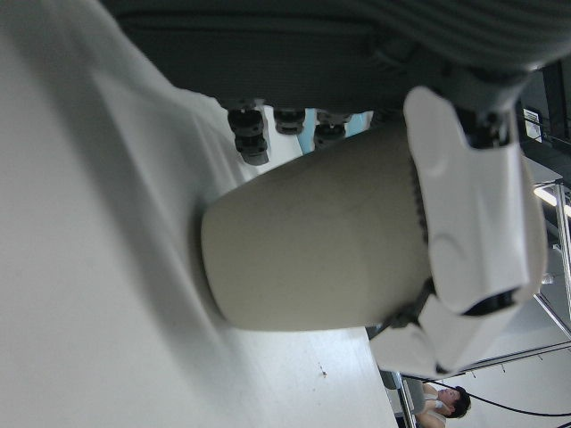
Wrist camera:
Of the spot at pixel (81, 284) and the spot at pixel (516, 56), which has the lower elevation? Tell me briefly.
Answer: The one that's lower is the spot at pixel (81, 284).
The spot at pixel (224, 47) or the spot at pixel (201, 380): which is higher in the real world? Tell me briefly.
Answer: The one that's higher is the spot at pixel (224, 47).
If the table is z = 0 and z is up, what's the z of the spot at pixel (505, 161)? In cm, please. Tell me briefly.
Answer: The spot at pixel (505, 161) is 9.1 centimetres above the table.
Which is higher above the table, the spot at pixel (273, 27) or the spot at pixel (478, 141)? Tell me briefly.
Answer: The one that's higher is the spot at pixel (478, 141).
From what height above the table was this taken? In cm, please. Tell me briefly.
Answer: The camera is 6.7 centimetres above the table.
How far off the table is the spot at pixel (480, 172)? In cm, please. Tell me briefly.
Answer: The spot at pixel (480, 172) is 8.7 centimetres above the table.
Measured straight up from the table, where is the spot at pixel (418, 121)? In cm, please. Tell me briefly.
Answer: Relative to the table, the height of the spot at pixel (418, 121) is 8.0 centimetres.
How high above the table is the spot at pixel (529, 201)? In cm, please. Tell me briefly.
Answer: Measured up from the table, the spot at pixel (529, 201) is at 9.9 centimetres.
